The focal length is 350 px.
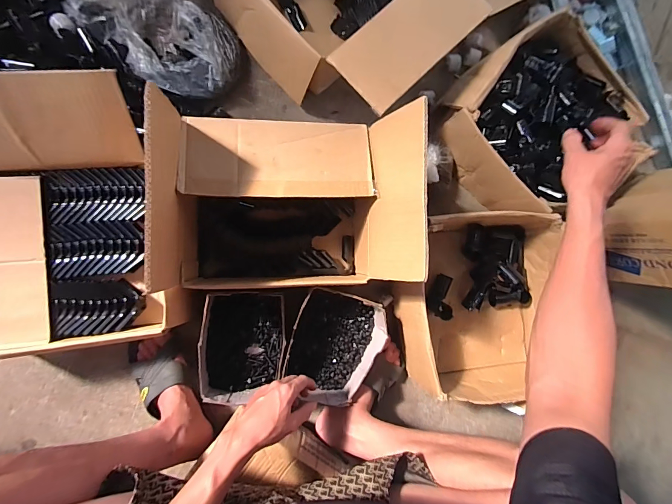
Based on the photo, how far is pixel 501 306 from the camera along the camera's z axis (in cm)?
76.1

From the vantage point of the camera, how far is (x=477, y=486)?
17.12 inches

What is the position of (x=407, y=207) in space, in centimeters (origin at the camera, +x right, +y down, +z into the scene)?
(10.5, -6.6, 51.3)

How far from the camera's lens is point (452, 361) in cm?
74.5

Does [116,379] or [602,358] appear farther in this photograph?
[116,379]

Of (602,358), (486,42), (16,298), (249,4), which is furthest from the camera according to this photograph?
(486,42)

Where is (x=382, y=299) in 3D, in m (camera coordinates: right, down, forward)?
(0.097, 0.098, 0.720)

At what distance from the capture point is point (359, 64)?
1.970 feet

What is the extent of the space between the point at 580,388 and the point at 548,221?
40.3cm

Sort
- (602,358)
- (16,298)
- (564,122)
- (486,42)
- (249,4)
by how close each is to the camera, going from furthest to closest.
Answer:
(486,42) → (564,122) → (249,4) → (16,298) → (602,358)

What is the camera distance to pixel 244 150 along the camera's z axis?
0.560 meters

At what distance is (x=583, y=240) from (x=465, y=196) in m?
0.370

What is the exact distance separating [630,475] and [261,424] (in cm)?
93.8

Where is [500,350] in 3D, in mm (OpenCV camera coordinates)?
(358, 216, 760)

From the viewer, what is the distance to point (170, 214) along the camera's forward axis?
49.2 cm

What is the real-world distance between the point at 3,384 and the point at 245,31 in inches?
30.92

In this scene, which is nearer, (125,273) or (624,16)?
(125,273)

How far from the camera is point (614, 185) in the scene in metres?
0.449

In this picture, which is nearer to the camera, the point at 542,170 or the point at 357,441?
the point at 357,441

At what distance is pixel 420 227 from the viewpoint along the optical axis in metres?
0.494

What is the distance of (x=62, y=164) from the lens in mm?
541

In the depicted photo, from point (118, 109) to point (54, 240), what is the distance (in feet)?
0.763

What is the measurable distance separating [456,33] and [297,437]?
760mm
